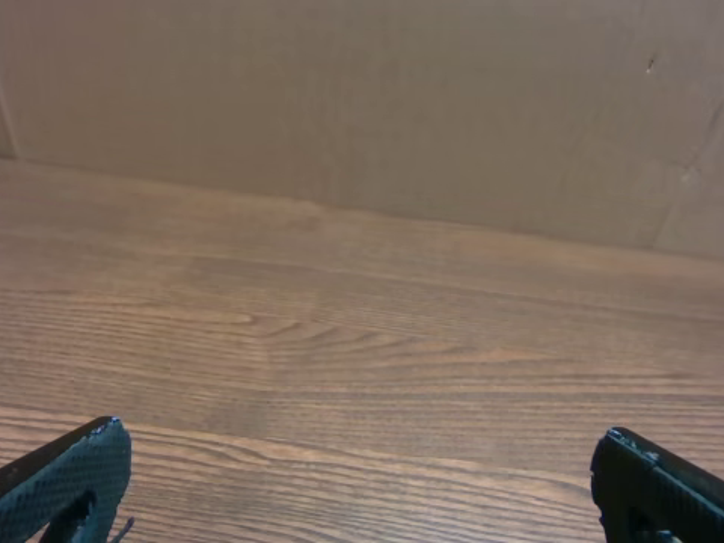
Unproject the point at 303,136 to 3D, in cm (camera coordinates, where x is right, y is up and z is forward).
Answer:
(-6.8, 15.7, 57.2)

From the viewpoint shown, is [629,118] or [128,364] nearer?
[128,364]

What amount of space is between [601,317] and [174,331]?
390mm

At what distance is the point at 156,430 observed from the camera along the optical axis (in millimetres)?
294

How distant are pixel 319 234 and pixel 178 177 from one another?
8.06 inches

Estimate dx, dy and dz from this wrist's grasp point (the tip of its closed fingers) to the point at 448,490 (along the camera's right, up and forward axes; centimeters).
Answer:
(5.1, -9.4, 18.9)

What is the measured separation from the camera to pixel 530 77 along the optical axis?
0.53 m

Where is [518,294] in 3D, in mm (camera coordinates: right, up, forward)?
(157, -23, 491)

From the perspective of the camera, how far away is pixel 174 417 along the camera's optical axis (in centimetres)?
30.5

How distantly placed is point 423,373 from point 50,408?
24.7 centimetres

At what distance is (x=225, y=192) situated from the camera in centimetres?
61.0

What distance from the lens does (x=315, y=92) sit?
0.54m

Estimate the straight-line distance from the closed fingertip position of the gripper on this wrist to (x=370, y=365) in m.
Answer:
0.28

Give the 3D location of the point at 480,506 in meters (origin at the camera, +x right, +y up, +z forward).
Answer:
(0.068, -0.134, 0.278)

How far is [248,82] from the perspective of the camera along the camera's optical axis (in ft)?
1.78

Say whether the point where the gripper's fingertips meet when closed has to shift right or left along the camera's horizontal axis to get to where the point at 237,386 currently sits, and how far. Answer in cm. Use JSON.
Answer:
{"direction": "left", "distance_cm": 8.4}

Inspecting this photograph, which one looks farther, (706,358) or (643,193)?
(643,193)

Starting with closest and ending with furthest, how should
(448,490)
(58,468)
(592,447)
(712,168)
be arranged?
(58,468), (448,490), (592,447), (712,168)

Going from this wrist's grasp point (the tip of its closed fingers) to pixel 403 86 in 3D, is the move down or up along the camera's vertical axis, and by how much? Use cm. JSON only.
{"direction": "up", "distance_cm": 23.6}

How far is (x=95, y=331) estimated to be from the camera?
0.36m

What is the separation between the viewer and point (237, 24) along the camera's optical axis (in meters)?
0.51

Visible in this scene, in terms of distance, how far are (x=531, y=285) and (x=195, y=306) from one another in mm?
332

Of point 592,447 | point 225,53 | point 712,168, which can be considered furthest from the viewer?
point 712,168

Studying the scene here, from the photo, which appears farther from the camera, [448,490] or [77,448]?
[448,490]

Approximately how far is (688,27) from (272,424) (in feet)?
1.82

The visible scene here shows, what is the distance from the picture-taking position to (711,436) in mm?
351

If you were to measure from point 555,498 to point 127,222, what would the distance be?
1.521 feet
